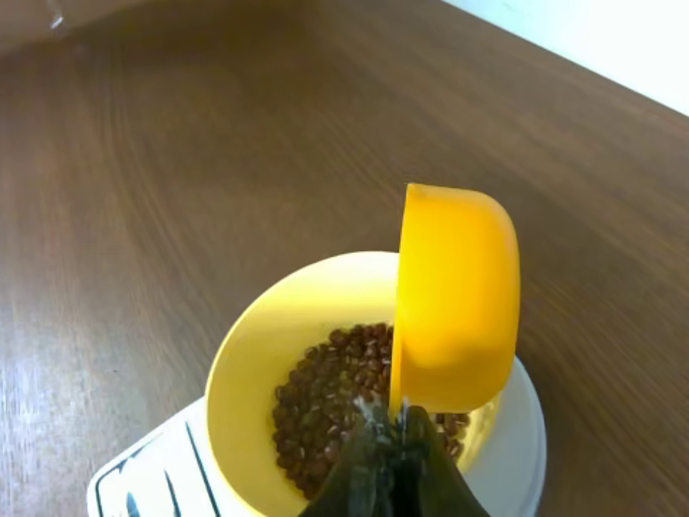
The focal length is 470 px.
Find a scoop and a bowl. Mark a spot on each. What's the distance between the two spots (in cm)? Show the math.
Scoop: pixel (458, 293), depth ≈ 11.1 cm
Bowl: pixel (257, 358), depth ≈ 21.8 cm
Difference across the image ≈ 9.0 cm
Depth difference = 21.8 - 11.1 = 10.7 cm
Total distance = √(difference across the image² + depth difference²) = √(9.0² + 10.7²) = 14.0 cm
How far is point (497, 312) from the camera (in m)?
0.112
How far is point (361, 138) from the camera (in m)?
0.423
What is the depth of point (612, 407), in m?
0.244
